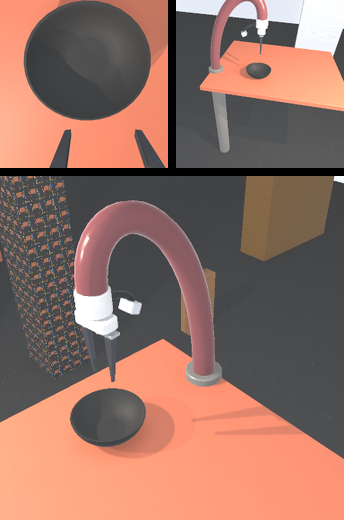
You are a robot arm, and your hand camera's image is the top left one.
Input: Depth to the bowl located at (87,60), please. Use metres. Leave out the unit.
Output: 0.267
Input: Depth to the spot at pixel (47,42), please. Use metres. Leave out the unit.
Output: 0.240
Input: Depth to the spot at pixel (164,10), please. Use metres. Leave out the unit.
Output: 0.239
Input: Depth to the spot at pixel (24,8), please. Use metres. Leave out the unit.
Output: 0.239
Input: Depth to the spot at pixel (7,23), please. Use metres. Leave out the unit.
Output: 0.248
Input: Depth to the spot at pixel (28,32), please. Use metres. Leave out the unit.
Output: 0.253
